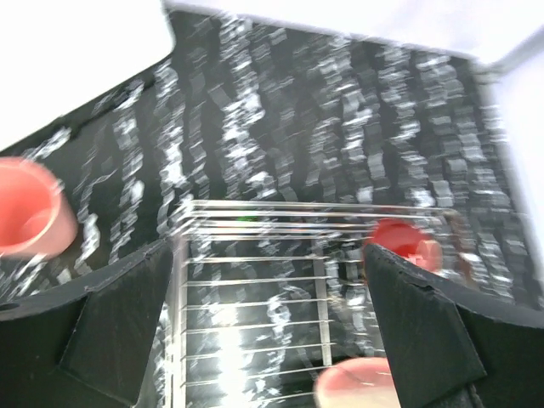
Input: Compared to the salmon-pink cup at 25,208, is the red bowl at 404,242 more to the left or to the right in this photo?
Output: right
Input: is the dish rack at 255,289 within 0.44 m of the gripper fingertips, measured straight-line?
Output: yes
Input: Taking the dish rack at 255,289 as the starting point, is the salmon-pink cup at 25,208 up or down in the frame?
Output: up
